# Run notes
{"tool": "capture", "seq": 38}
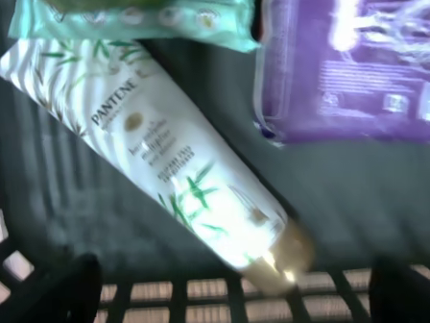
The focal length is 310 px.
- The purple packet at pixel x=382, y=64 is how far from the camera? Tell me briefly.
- Maybe 15.1cm.
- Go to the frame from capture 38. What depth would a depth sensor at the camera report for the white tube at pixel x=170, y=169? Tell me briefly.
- 17.6cm from the camera.
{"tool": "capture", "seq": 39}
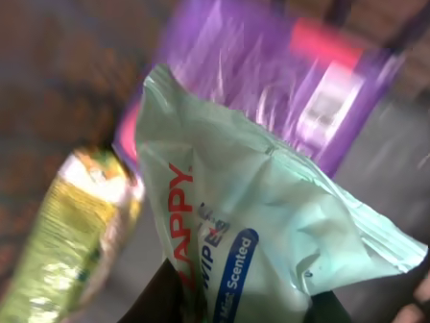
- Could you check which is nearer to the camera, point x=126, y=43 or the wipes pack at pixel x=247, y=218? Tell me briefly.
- The nearer one is the wipes pack at pixel x=247, y=218.
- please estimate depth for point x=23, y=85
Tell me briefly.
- Looks like 14.9cm.
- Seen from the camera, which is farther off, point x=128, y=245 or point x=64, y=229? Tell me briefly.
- I think point x=128, y=245.
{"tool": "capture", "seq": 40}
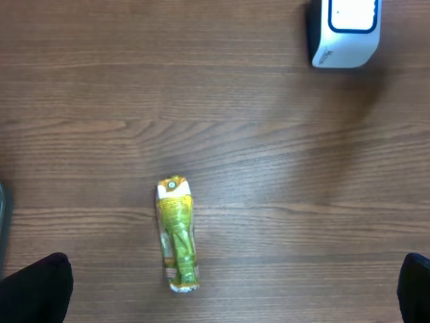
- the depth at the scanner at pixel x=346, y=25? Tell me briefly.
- That's 43.0cm.
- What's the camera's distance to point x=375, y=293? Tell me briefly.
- 43.4cm from the camera.
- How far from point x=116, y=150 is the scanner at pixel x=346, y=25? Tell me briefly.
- Around 36.9cm, point to point.
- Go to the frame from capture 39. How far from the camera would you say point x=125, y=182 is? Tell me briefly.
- Maybe 20.2cm.
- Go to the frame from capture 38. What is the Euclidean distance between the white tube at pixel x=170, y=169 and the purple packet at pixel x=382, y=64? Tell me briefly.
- Roughly 12.3cm in a straight line.
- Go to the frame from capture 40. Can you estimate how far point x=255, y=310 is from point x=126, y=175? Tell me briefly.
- Roughly 25.4cm in a straight line.
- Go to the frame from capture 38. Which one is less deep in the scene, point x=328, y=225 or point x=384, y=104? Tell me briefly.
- I'd say point x=384, y=104.
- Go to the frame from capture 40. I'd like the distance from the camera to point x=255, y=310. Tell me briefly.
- 41.7cm.
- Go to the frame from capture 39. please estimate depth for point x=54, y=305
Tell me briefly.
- Maybe 19.9cm.
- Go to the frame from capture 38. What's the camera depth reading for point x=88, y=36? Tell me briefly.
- It's 17.1cm away.
